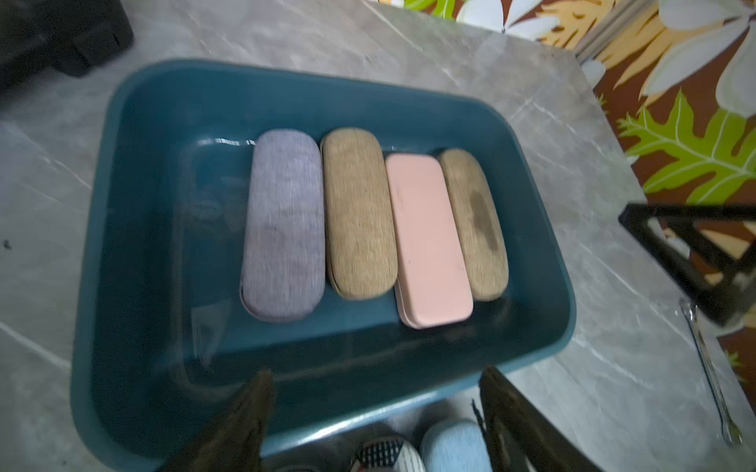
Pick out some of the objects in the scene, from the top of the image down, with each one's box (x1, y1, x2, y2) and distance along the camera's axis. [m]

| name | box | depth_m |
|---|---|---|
| teal plastic bin | [71, 61, 575, 471] | 0.187 |
| pink glasses case | [386, 153, 473, 329] | 0.243 |
| light blue round object | [421, 420, 492, 472] | 0.206 |

